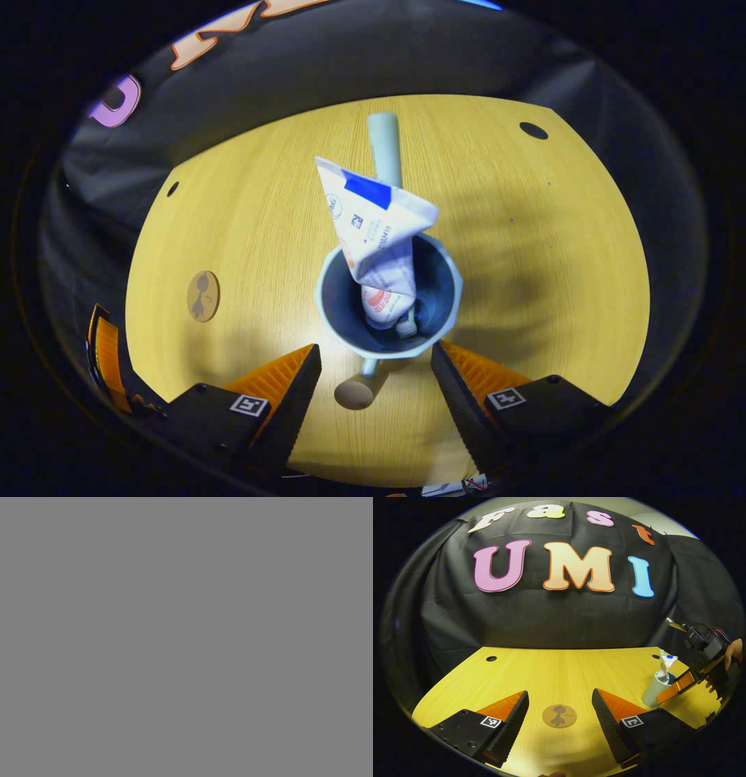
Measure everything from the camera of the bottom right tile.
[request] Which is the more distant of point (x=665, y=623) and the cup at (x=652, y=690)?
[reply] point (x=665, y=623)
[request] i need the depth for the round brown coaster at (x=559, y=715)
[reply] 25.1 centimetres
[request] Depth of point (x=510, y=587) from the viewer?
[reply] 49.9 centimetres
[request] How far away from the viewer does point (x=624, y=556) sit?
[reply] 47.4 centimetres
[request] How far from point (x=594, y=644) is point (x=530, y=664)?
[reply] 35.8 centimetres
